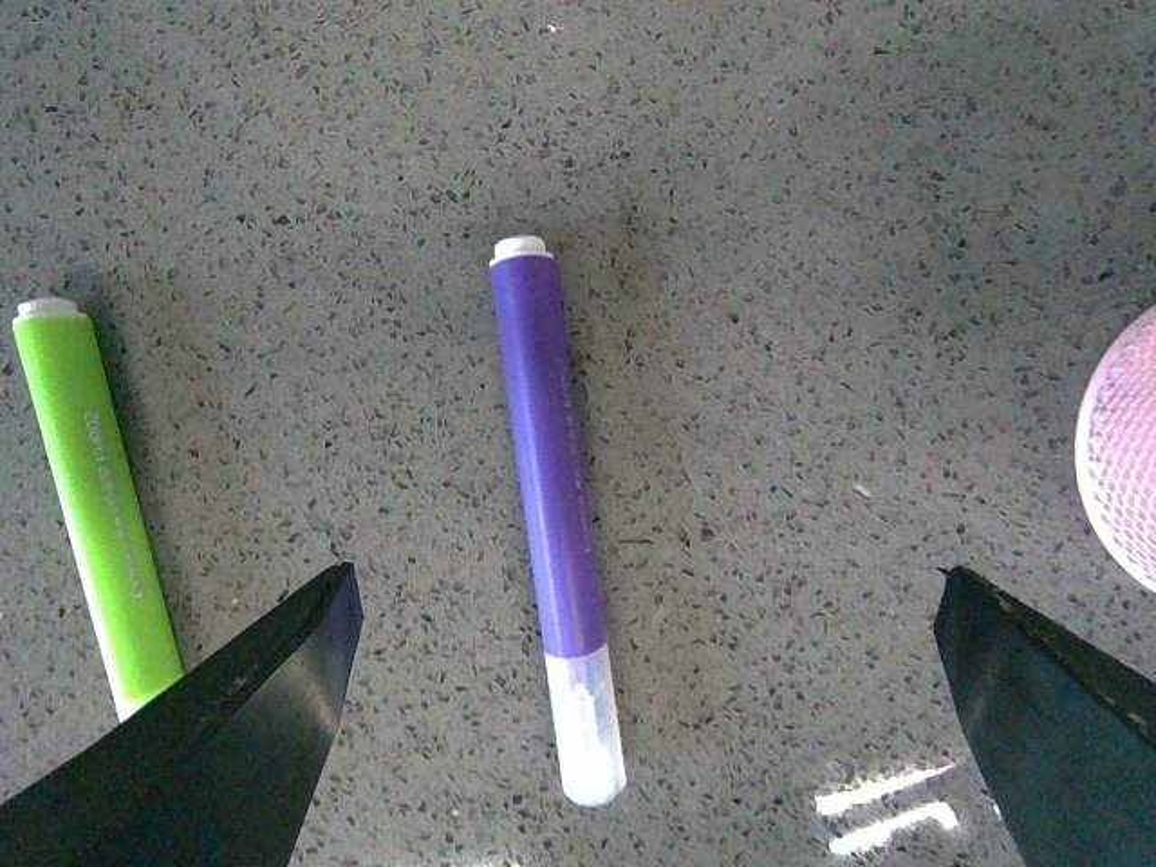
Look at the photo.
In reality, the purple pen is 0.6 in wide.
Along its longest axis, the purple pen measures 5.3 in.
